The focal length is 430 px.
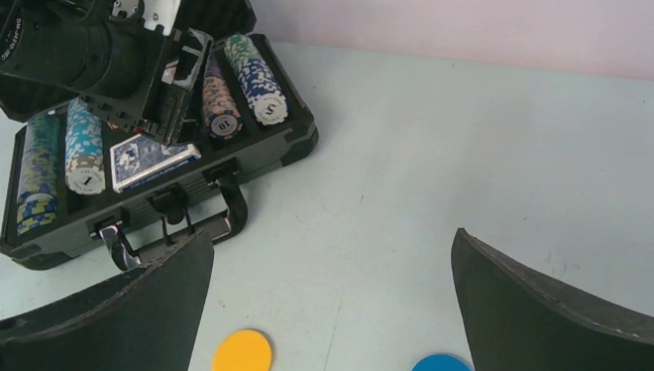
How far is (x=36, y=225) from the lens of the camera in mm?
414

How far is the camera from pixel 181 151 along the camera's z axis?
0.436 metres

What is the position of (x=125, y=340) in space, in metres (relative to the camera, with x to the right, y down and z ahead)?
(-0.042, 0.032, 0.088)

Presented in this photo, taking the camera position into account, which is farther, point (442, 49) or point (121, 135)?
point (442, 49)

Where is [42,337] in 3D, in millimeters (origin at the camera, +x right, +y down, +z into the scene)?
(-43, 23, 65)

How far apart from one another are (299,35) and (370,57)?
0.399ft

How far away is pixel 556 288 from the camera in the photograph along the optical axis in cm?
9.5

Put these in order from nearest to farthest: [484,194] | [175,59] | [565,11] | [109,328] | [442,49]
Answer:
[109,328] → [175,59] → [484,194] → [565,11] → [442,49]

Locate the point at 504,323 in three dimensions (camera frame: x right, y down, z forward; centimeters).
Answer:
(4.3, 3.4, 10.2)

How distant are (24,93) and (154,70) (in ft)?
1.024

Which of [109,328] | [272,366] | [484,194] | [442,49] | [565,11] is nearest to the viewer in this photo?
[109,328]

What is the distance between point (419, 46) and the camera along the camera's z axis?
557mm

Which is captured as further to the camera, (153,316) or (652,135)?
(652,135)

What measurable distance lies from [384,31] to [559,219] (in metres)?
0.328

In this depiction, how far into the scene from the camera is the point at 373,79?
1.790 ft

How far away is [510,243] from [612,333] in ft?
1.062

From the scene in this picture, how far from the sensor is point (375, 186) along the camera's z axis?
1.428 ft

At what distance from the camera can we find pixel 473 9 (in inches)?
19.32

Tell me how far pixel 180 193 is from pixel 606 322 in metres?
0.408

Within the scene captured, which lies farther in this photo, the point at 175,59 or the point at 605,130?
the point at 605,130

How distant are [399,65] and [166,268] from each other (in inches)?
19.50

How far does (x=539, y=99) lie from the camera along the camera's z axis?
46.7 centimetres

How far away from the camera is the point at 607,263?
339mm
